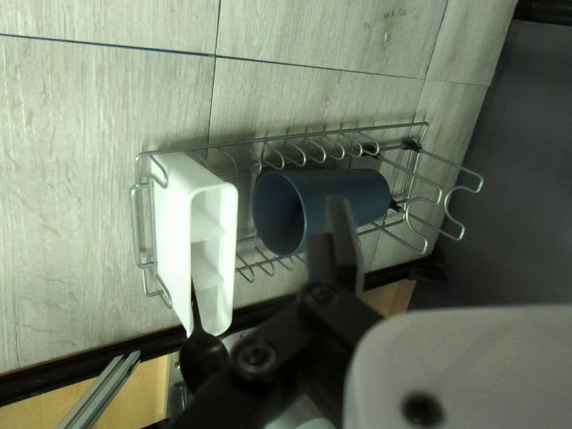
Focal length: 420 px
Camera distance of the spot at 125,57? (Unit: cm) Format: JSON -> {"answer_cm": 35.5}
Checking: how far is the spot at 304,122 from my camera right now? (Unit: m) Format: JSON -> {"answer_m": 0.486}
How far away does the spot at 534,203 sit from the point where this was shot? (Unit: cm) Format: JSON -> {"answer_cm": 66.1}
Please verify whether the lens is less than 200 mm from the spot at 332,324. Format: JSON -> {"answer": true}
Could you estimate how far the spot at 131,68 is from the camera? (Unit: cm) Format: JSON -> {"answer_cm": 36.0}
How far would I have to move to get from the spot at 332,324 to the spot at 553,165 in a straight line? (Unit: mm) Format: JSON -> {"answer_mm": 666}
